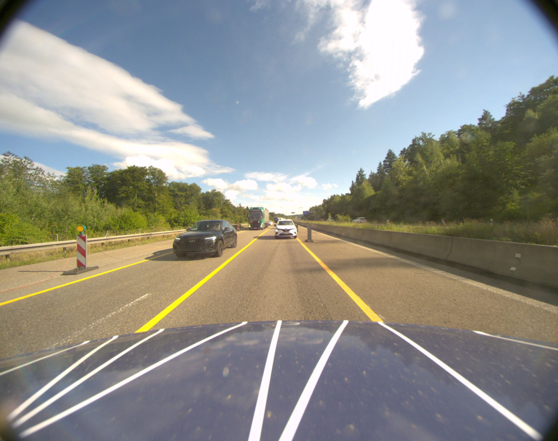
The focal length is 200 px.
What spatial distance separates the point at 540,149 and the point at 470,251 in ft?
137

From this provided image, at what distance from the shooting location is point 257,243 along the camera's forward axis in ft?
46.0

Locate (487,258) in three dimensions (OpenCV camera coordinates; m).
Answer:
(5.57, 0.95, 5.27)

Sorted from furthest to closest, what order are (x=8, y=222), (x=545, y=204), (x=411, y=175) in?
(x=411, y=175) → (x=545, y=204) → (x=8, y=222)

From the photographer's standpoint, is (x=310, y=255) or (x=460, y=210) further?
(x=460, y=210)

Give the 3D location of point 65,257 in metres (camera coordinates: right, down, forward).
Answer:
(-9.93, 1.62, 9.08)

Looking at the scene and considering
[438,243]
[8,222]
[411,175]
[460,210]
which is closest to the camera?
[438,243]

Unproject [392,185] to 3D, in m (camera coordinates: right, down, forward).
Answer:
(26.76, -8.92, 46.43)

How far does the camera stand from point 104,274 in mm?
6488

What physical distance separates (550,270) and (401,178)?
46.1m

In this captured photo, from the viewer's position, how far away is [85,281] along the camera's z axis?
5786 millimetres

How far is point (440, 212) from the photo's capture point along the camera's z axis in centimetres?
3361

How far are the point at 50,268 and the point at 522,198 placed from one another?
42.5 m

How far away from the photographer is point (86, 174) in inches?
2910

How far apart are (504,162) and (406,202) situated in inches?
653

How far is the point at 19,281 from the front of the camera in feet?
19.5

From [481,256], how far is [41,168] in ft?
212

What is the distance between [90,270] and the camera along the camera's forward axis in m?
6.74

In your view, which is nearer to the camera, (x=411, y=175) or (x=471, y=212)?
(x=471, y=212)

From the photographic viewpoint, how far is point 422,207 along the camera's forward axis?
131 feet

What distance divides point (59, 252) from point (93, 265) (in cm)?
380

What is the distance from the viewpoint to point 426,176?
35279mm

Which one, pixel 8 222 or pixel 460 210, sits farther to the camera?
pixel 460 210
